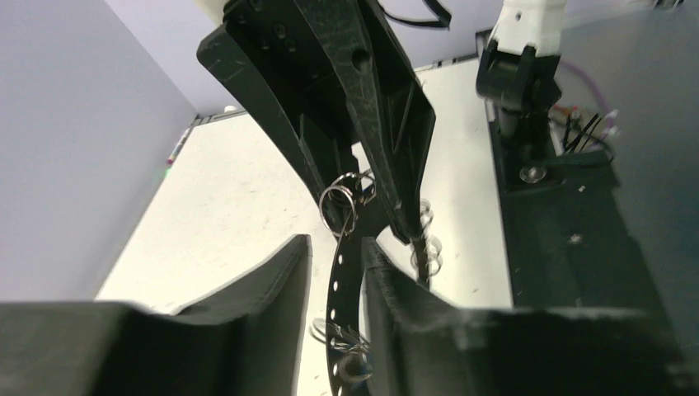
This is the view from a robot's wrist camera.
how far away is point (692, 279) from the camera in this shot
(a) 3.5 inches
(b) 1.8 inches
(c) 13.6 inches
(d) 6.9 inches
c

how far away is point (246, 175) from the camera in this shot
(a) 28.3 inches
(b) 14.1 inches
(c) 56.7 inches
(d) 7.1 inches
a

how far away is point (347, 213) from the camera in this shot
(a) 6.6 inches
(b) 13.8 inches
a

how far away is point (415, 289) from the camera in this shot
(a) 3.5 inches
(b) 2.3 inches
a

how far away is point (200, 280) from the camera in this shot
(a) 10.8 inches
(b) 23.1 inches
b

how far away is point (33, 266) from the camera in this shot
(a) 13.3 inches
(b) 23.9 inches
b

